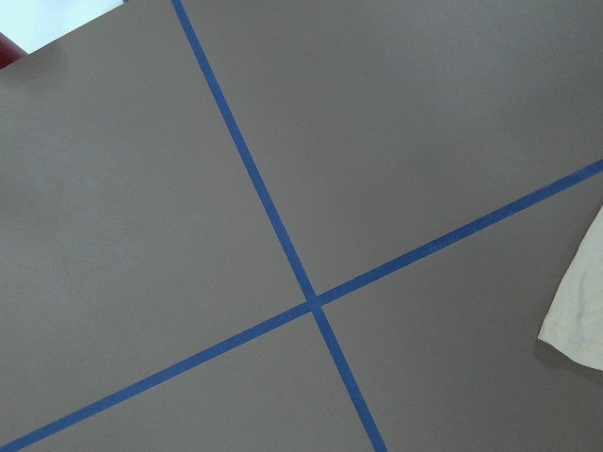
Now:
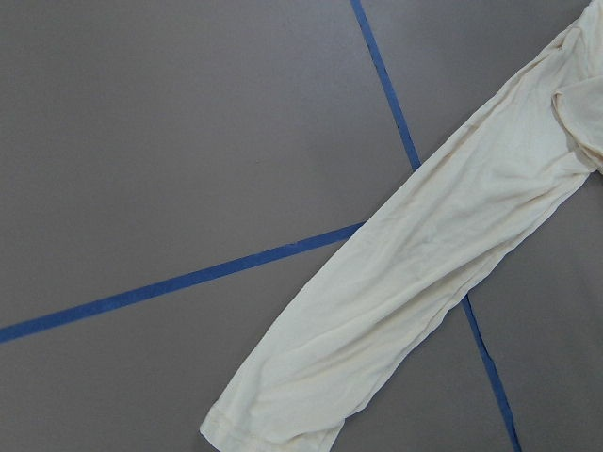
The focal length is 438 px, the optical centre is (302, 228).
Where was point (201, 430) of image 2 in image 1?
[540, 338]
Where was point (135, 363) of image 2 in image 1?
[467, 291]
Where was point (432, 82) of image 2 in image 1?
out of view
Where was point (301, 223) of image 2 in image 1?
[584, 150]
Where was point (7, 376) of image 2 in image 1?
[374, 311]
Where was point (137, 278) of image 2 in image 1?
[450, 223]
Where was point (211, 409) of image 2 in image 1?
[545, 320]
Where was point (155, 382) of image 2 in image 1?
[488, 304]
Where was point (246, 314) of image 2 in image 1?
[552, 238]
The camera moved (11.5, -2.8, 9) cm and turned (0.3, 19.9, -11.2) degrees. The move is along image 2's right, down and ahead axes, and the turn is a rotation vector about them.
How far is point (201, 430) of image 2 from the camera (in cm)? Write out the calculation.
Match in image 1: (540, 338)
Lens distortion: small
Corrected for the turn = (540, 338) rotated by (-0.3, -19.9, 11.2) degrees = (347, 355)
Parallax in x = 347 - 201 = 146 px
Pixels from centre = 347 - 302 = 45 px
Depth = (focal length * move right - pixels from centre * move ahead) / parallax = (438 * 11.5 - 45 * 9) / 146 = (5037 - 405) / 146 = 4632 / 146 = 31.7 cm
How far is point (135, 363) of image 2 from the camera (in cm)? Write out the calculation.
Match in image 1: (467, 291)
Lens distortion: small
Corrected for the turn = (467, 291) rotated by (-0.3, -19.9, 11.2) degrees = (294, 304)
Parallax in x = 294 - 135 = 159 px
Pixels from centre = 294 - 302 = -8 px
Depth = (focal length * move right - pixels from centre * move ahead) / parallax = (438 * 11.5 - (-8) * 9) / 159 = (5037 - (-72)) / 159 = 5109 / 159 = 32.1 cm
